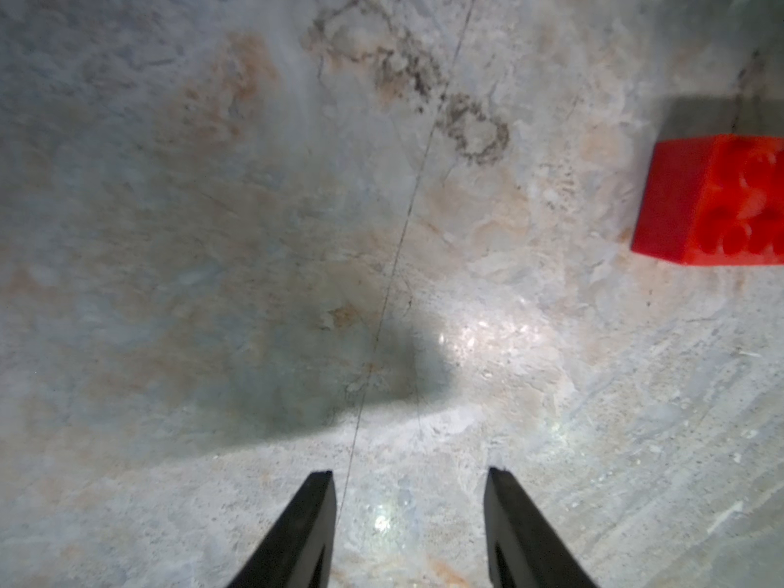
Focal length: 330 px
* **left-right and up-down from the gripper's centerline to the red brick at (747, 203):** right: 0.094 m, then up: 0.069 m
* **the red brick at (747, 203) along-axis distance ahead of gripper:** 0.030 m
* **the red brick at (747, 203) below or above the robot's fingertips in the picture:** above
